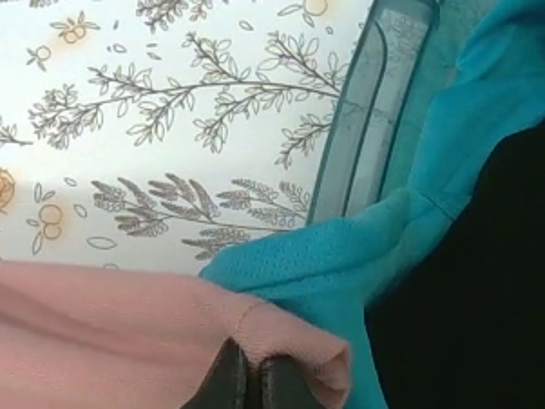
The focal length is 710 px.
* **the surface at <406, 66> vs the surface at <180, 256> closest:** The surface at <406, 66>.
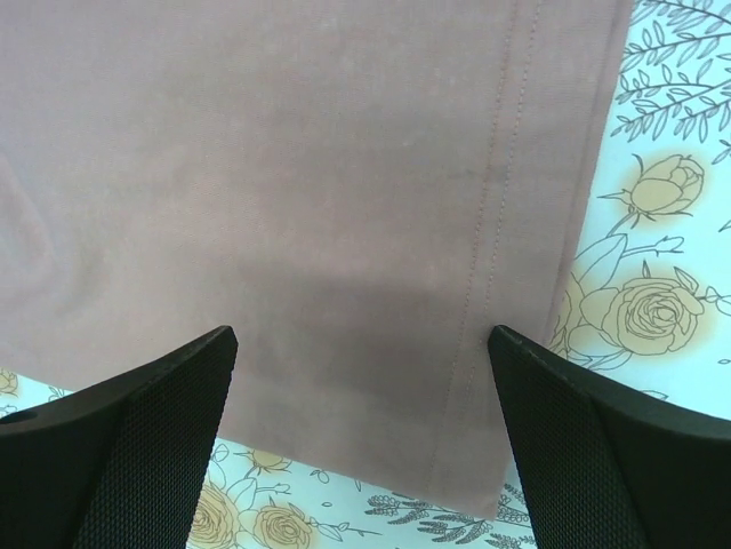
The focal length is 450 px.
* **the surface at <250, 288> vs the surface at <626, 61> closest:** The surface at <626, 61>.
